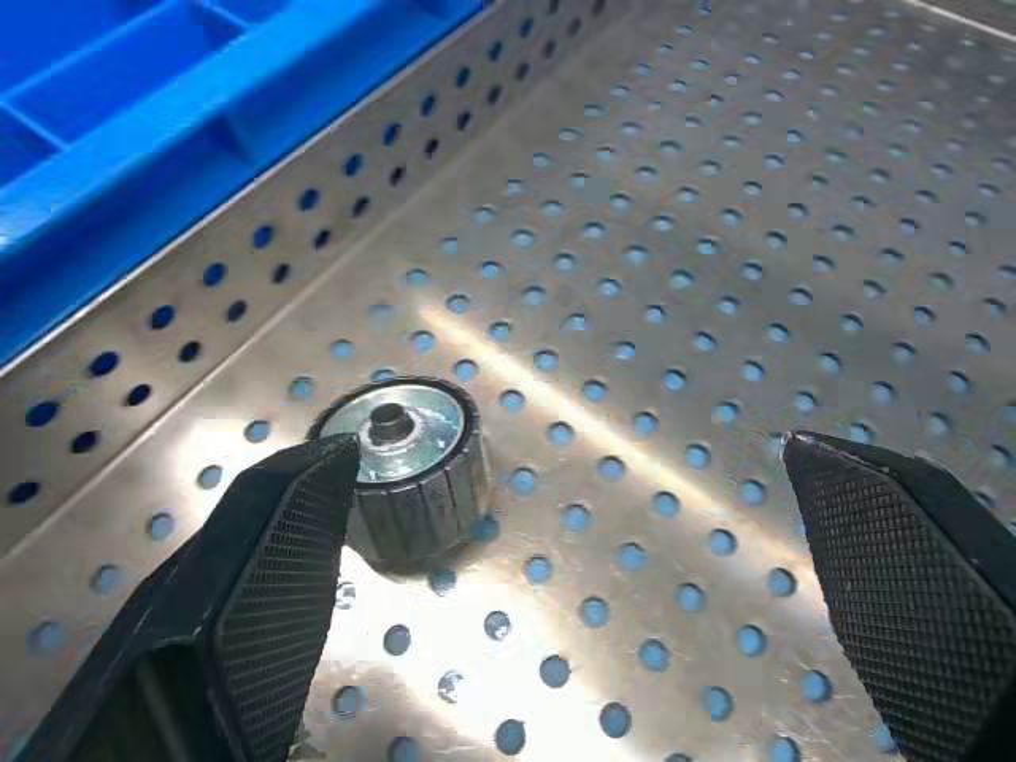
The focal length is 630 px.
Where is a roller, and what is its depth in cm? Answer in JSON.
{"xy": [405, 461], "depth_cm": 14.0}
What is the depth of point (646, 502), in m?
0.166
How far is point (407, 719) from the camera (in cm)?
13.7
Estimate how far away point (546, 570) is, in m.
0.158
